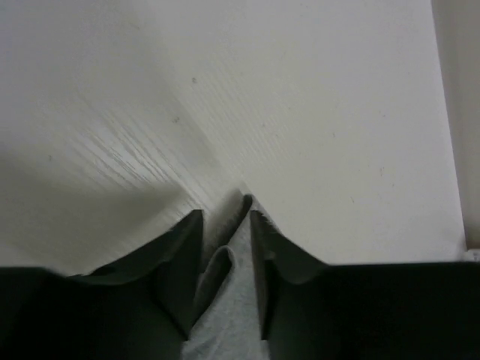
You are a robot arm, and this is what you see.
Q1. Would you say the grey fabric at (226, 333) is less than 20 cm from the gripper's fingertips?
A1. Yes.

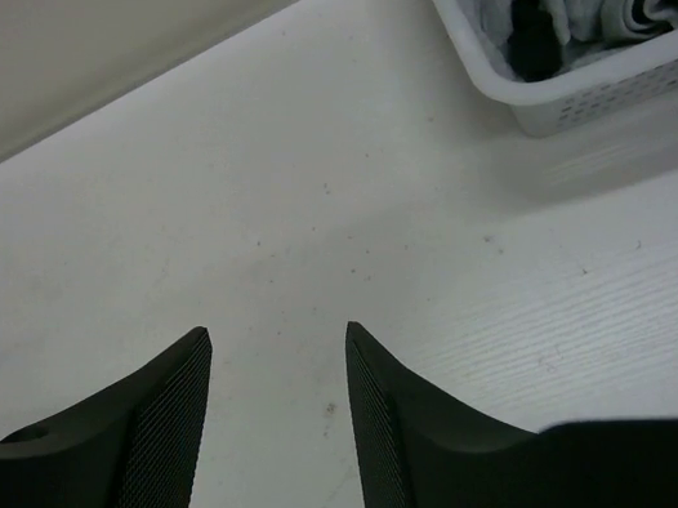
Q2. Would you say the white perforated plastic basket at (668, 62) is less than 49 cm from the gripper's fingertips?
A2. Yes.

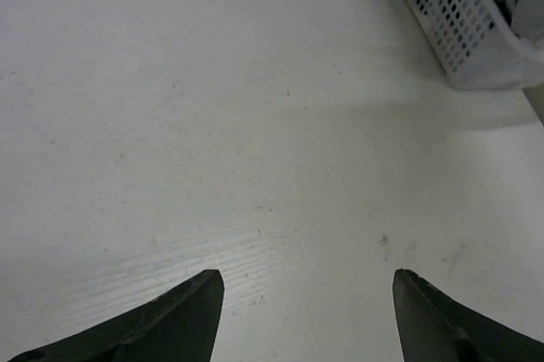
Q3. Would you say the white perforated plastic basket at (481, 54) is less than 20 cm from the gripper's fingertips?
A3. No.

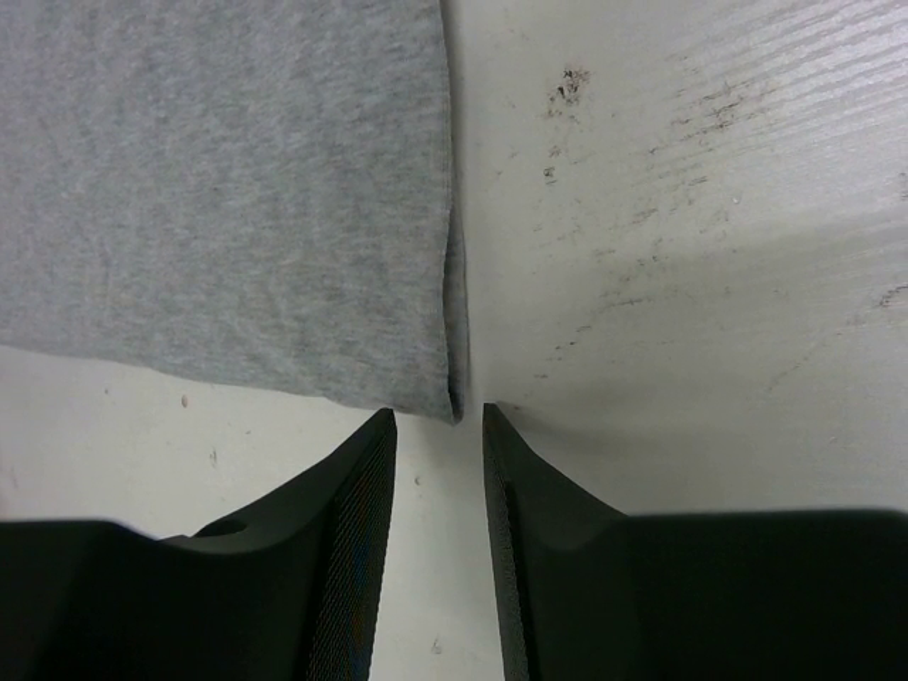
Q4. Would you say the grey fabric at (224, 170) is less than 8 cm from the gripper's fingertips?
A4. No.

